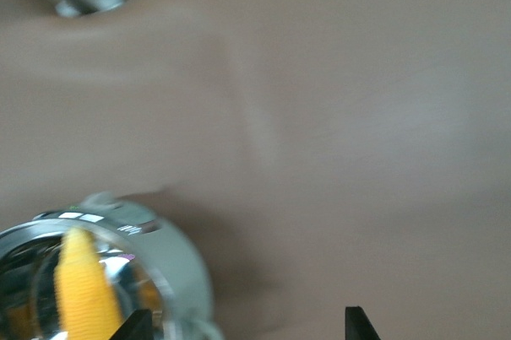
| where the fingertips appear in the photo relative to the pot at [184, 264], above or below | Below. |
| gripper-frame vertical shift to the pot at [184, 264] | 4.6 centimetres down. |
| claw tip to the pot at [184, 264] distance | 23.2 centimetres. |
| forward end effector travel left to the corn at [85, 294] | 12.0 centimetres. |
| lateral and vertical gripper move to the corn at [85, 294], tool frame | 15.3 centimetres to the left / 4.3 centimetres down. |
